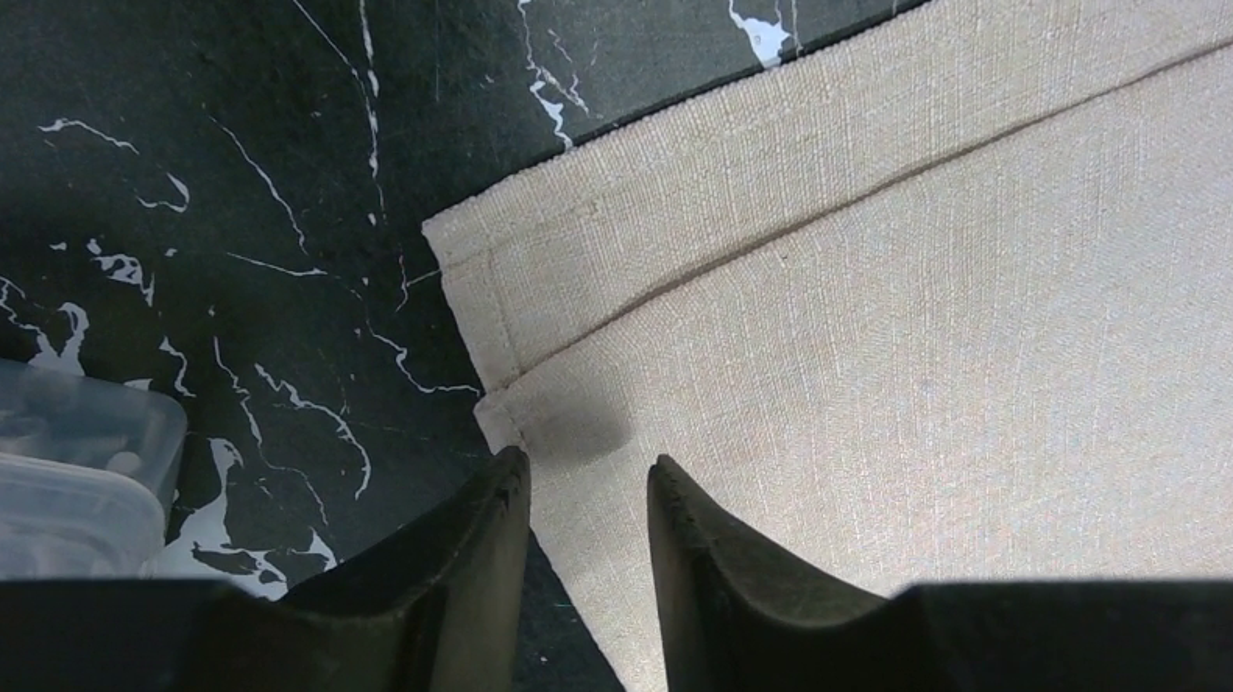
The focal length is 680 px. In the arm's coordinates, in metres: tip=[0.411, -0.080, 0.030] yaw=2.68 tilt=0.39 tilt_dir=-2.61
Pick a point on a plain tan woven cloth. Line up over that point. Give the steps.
Plain tan woven cloth: at (881, 287)
Spot straight below the gripper: (573, 425)
Gap right in the picture ≈ 0.074 m
Gap up in the picture ≈ 0.029 m
Picture right, in the arm's axes = (cos(yaw), sin(yaw)) = (cos(2.68), sin(2.68)) = (-0.895, 0.445)
Picture up, in the arm's axes = (-sin(yaw), cos(yaw)) = (-0.445, -0.895)
Move = gap right · picture right + gap up · picture up = 0.074 · (-0.895, 0.445) + 0.029 · (-0.445, -0.895) = (-0.079, 0.007) m
Target = tip + move = (0.411, -0.080) + (-0.079, 0.007) = (0.332, -0.073) m
Length of the move = √((-0.079)² + 0.007²) = 0.079 m
Lined up before the move (within 0.02 m)? 0.079 ≥ 0.02, so no
